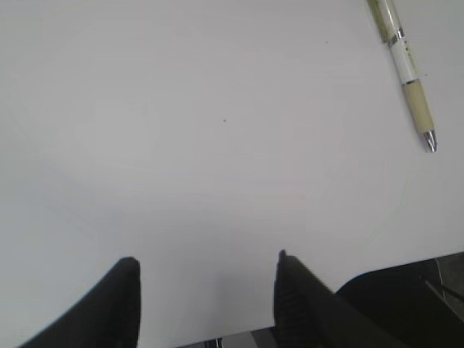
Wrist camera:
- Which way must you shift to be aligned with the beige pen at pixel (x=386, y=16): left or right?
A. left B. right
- B
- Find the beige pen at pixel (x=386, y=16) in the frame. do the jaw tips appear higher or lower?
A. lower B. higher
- A
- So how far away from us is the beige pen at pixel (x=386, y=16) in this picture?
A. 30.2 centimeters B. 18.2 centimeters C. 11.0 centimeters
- A
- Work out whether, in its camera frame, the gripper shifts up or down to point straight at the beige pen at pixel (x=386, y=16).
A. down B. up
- B
